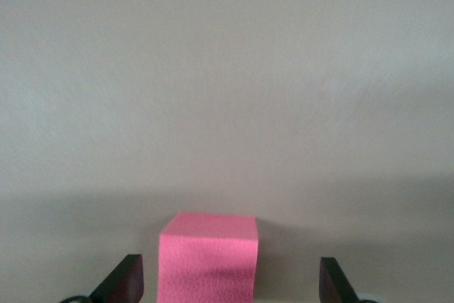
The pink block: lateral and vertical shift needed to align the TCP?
15 mm to the left, 6 mm up
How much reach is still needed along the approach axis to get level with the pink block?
13 mm
